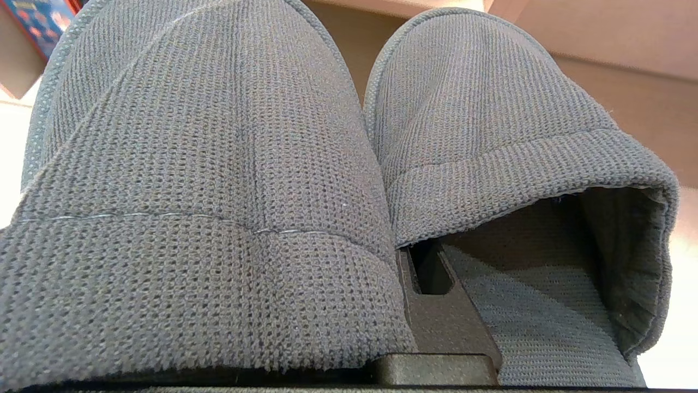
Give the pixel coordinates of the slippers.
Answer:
(218, 180)

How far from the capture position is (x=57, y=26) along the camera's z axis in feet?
2.16
